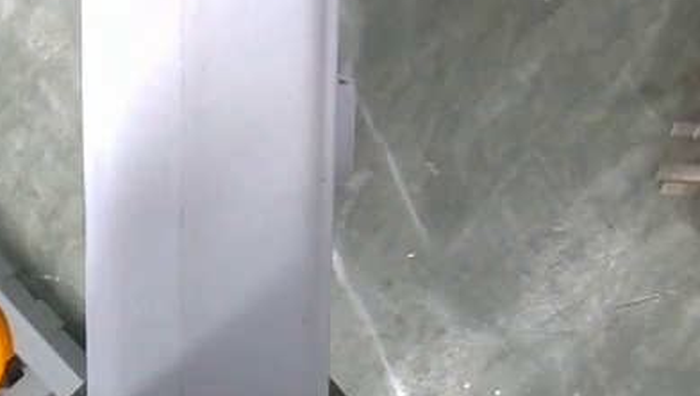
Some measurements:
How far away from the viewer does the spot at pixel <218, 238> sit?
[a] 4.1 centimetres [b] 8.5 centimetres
[b]
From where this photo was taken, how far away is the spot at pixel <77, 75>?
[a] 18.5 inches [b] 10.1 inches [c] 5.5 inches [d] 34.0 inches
[b]
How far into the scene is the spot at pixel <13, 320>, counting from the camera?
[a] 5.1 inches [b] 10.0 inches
[b]
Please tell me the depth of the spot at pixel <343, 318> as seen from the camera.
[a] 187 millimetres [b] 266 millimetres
[b]
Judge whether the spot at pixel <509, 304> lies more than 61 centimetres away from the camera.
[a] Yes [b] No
[b]
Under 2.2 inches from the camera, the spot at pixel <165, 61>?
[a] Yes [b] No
[b]
